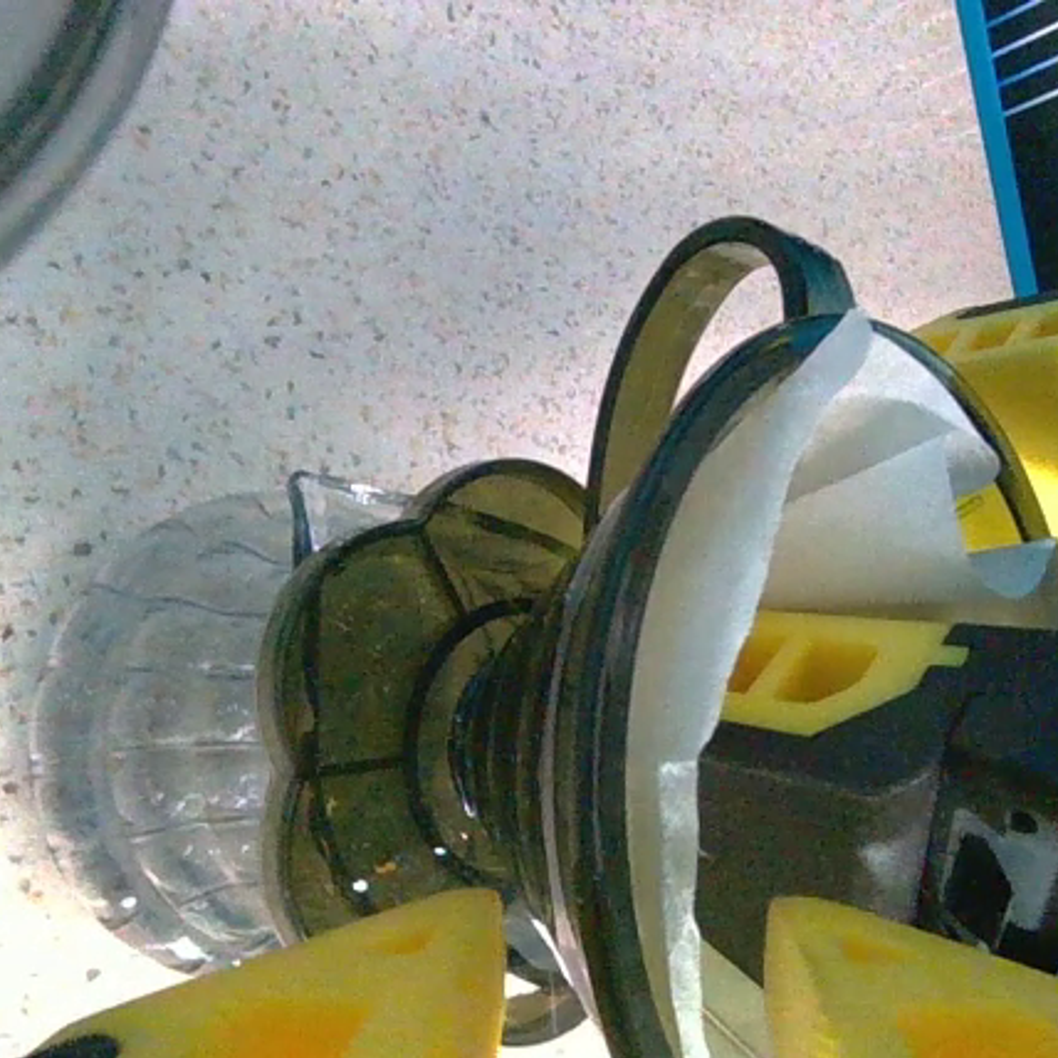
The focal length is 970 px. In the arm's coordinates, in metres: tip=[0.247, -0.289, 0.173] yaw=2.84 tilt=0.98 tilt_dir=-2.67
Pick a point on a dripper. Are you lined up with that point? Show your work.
Dripper: at (401, 643)
Where the gripper would land if lowered straight down: (301, 875)
Gap right in the image ≈ 0.013 m
Gap up in the image ≈ 0.035 m
Image right, in the arm's axes = (cos(yaw), sin(yaw)) = (cos(2.84), sin(2.84)) = (-0.955, 0.297)
Image up, in the arm's axes = (-sin(yaw), cos(yaw)) = (-0.297, -0.955)
Move = gap right * image right + gap up * image up = 0.013 * (-0.955, 0.297) + 0.035 * (-0.297, -0.955) = (-0.023, -0.030) m
New position = tip + move = (0.247, -0.289) + (-0.023, -0.030) = (0.224, -0.319) m
Distance to move = sqrt((-0.023)^2 + (-0.030)^2) = 0.038 m
Lined up (within 0.02 m)? 0.038 >= 0.02, so no
